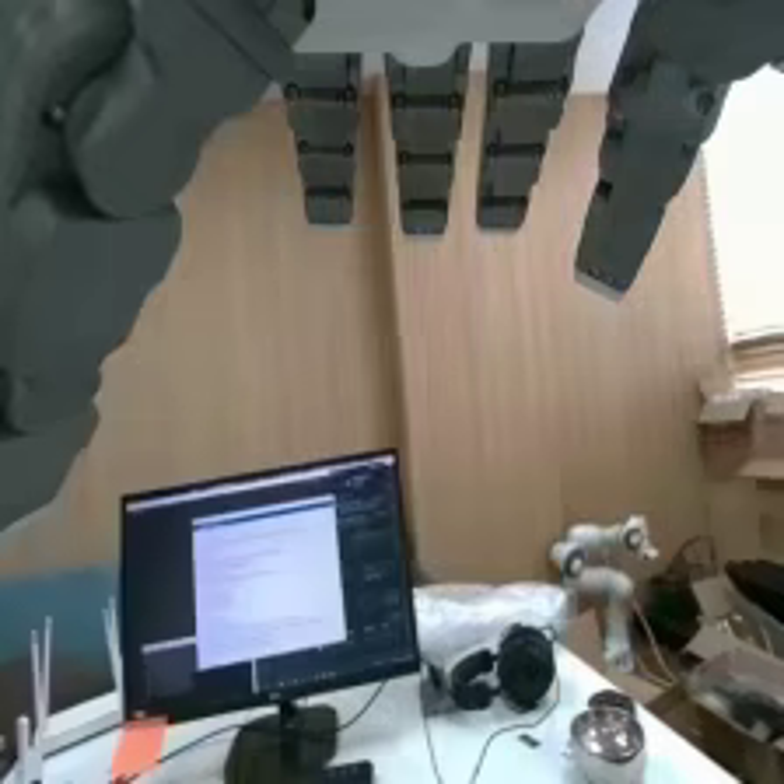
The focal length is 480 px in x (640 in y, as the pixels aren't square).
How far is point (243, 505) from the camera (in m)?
0.930
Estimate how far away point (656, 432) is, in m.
3.007
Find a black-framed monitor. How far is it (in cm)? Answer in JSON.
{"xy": [285, 586], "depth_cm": 91.1}
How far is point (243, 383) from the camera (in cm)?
253.4
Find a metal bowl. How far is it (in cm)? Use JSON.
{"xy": [607, 743], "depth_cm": 73.0}
